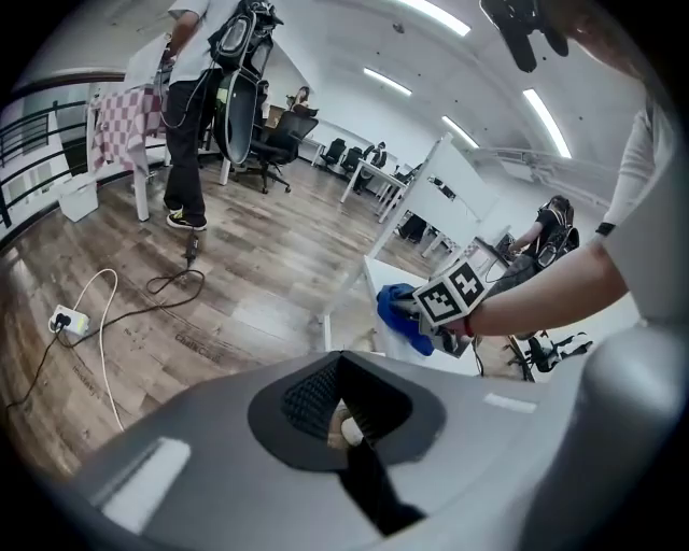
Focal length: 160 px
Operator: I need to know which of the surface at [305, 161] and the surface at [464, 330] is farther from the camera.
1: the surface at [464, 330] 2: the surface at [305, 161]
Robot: 2
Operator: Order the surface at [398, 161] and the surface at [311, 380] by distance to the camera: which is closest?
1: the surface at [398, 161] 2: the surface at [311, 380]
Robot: 2
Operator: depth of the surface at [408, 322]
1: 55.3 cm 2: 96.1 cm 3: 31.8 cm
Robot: 3
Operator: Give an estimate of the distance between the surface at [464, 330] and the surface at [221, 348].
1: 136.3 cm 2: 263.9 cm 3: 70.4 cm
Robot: 3
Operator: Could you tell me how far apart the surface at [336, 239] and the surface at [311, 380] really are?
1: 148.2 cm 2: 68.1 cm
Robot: 1
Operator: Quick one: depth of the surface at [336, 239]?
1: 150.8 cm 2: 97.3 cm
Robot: 1
